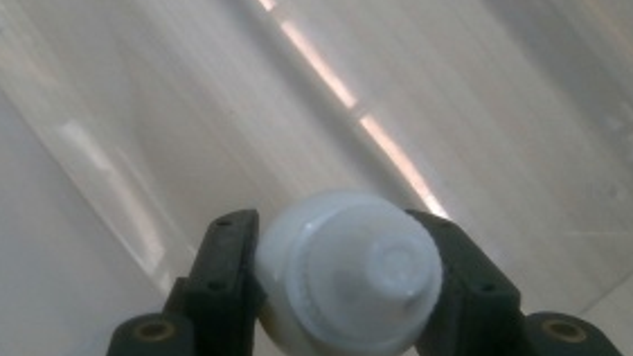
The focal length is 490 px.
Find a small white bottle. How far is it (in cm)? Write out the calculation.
Position in the image: (348, 255)
Opposite edges: (260, 281), (442, 281)
Apparent size = 442 - 260 = 182 px
True size ~ 3.0 cm
Distance = focal length * true size / apparent size = 490 * 3.0 / 182 = 8.1 cm
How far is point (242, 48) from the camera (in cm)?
18.1
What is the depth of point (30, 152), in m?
0.183
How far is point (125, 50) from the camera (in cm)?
18.3
